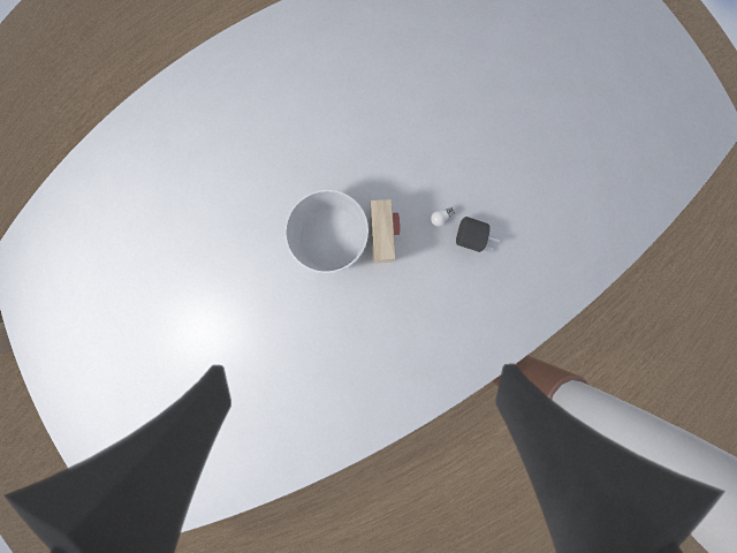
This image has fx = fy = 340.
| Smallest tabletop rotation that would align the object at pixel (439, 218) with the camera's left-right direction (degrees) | 31° |
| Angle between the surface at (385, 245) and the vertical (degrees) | 90° |
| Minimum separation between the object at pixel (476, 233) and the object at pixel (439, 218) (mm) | 12 mm |
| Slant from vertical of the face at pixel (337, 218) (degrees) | 90° |
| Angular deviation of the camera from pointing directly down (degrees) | 2° |
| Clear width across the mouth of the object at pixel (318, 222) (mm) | 96 mm |
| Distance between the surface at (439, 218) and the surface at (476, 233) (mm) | 53 mm |
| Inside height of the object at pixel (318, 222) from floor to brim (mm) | 60 mm |
